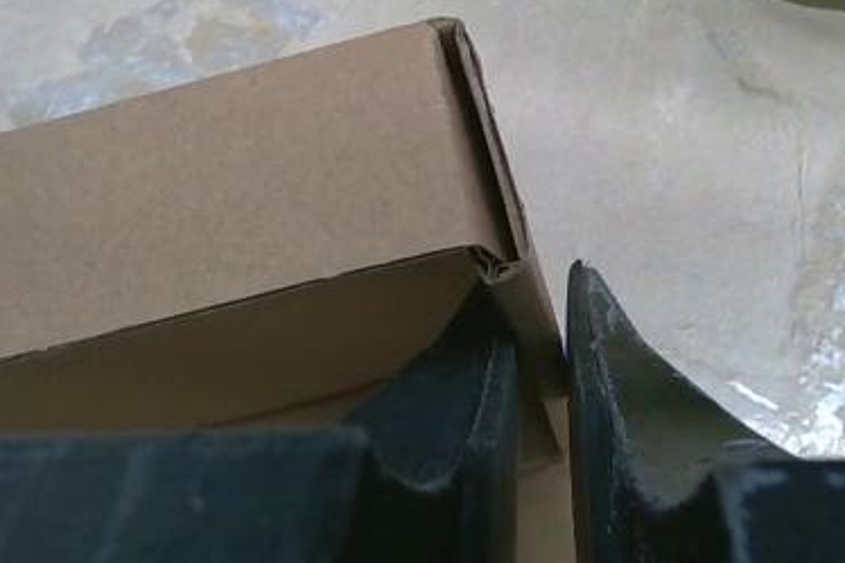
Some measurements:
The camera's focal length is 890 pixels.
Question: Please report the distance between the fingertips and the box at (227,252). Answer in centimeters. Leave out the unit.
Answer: 7.0

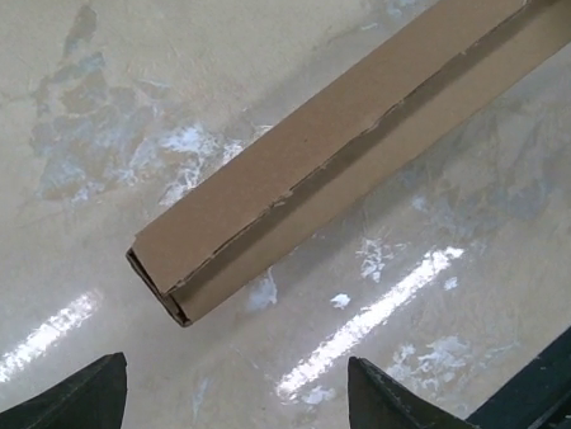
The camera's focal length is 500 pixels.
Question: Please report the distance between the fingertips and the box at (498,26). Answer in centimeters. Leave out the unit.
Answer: 13.7

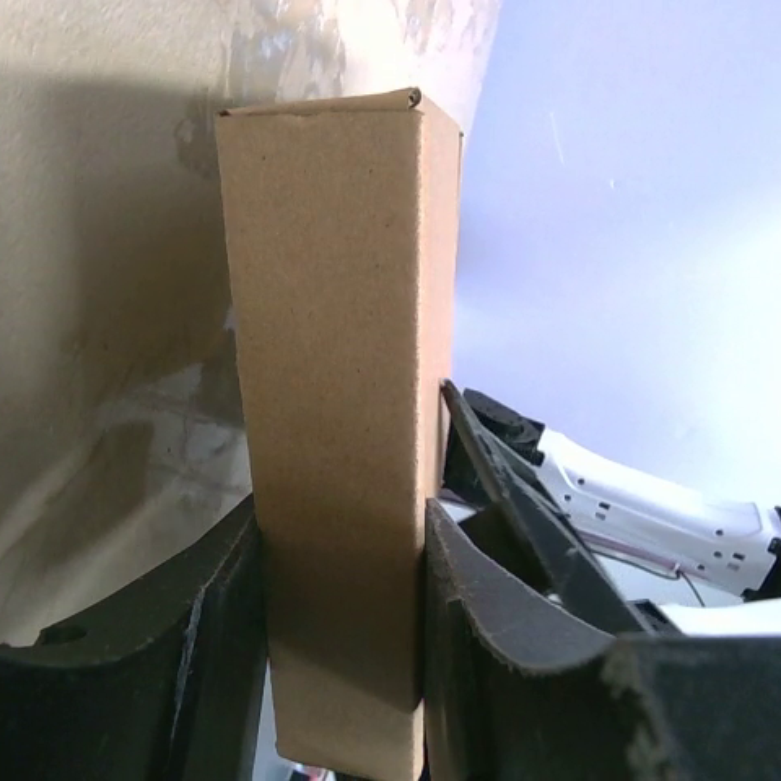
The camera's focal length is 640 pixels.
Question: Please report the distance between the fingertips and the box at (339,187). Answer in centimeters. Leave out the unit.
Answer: 7.9

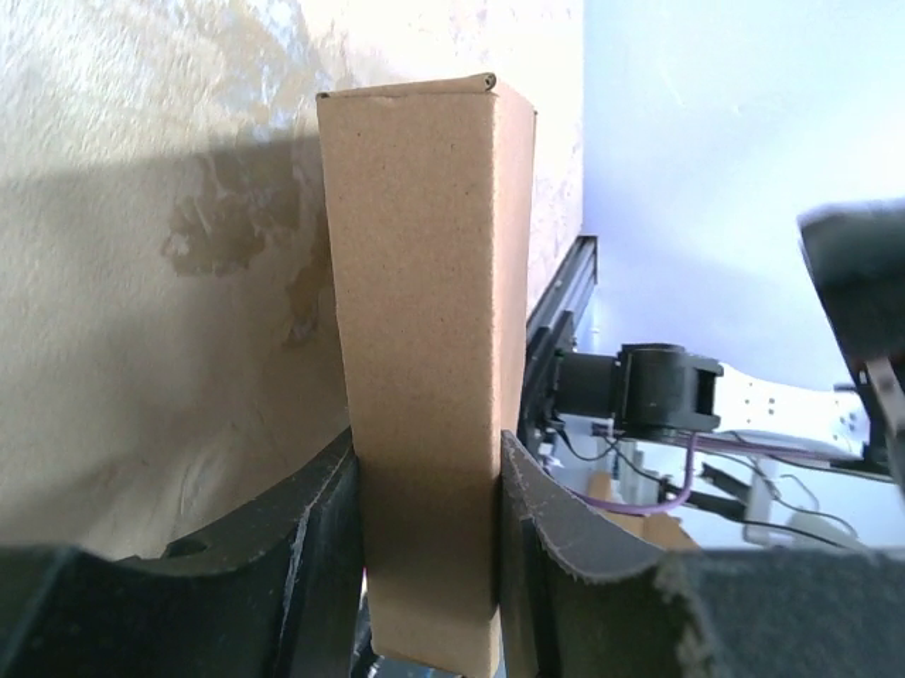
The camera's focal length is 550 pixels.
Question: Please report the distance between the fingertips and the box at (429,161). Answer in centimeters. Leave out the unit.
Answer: 8.0

